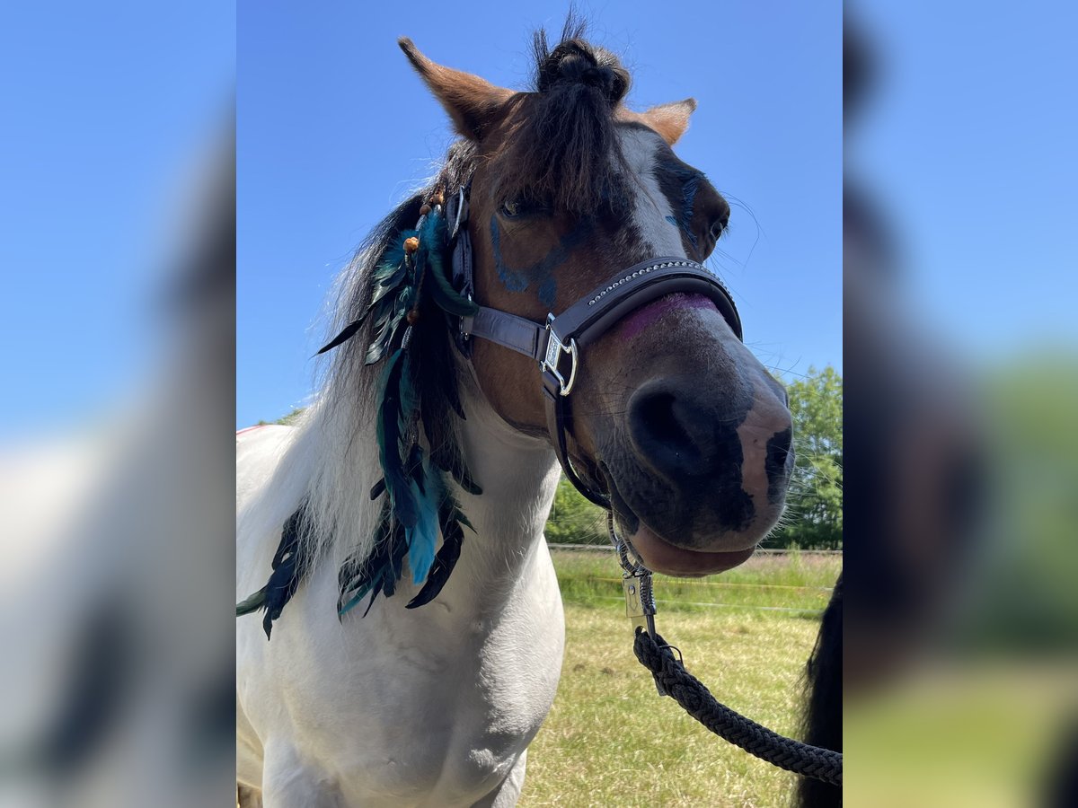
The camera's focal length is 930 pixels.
what length is the teal feather at 393,434
Roughly is fine.
around 172 mm

What's the biggest dimension of the metal buckle at 556,356? Roughly is fine.
around 71 mm

the halter at 572,324, width
Roughly is fine.
around 241 mm

